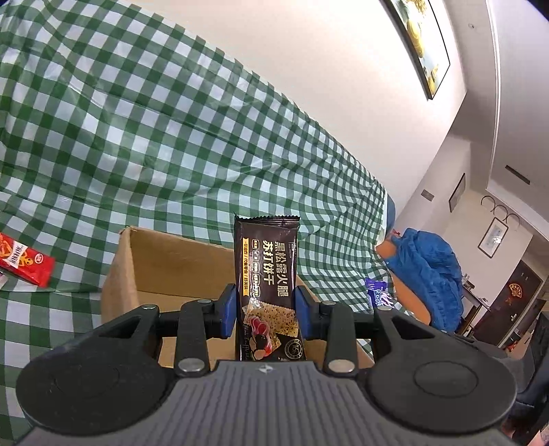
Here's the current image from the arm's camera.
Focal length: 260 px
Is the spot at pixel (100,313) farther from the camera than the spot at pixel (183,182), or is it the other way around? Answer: Of the pair the spot at pixel (100,313) and the spot at pixel (183,182), the one farther out is the spot at pixel (183,182).
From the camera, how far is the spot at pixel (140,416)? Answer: The range from the camera to the spot at pixel (140,416) is 3.9 centimetres.
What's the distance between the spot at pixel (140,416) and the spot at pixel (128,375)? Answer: The distance from the spot at pixel (140,416) to the spot at pixel (128,375) is 1.5 centimetres.
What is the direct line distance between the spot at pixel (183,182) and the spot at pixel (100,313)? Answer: The estimated distance from the spot at pixel (100,313) to the spot at pixel (183,182) is 34.4 centimetres.
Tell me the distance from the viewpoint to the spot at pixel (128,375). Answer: The camera sees the spot at pixel (128,375) at a depth of 5.1 centimetres.
